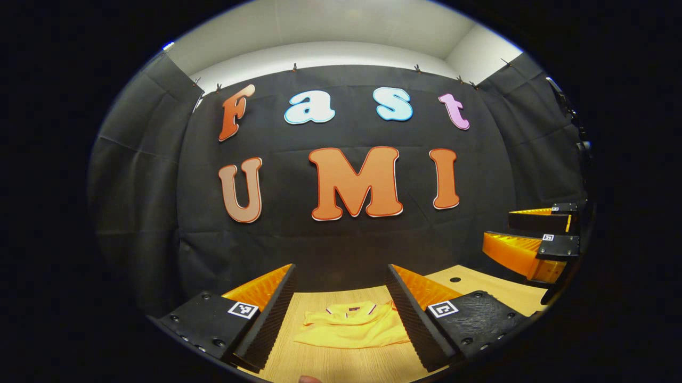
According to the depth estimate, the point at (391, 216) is 585mm from the camera.
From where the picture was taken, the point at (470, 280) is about 435mm away.
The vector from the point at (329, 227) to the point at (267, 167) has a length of 321mm.
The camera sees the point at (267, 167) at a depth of 546mm.
